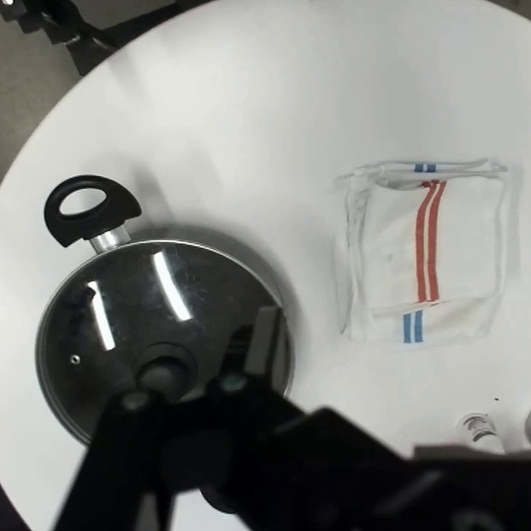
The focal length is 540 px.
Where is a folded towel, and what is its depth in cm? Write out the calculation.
Position in the image: (460, 243)
Opposite edges: (424, 162), (424, 344)
Size in pixels = 344 - 162 = 182 px
Real size ≈ 21.1 cm
Distance from the camera = focal length * real size / size in pixels = 540 * 21.1 / 182 = 62.6 cm
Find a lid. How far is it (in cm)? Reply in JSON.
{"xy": [136, 317], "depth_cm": 52.3}
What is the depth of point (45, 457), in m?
0.661
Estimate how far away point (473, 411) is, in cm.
70.1
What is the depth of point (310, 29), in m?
0.557
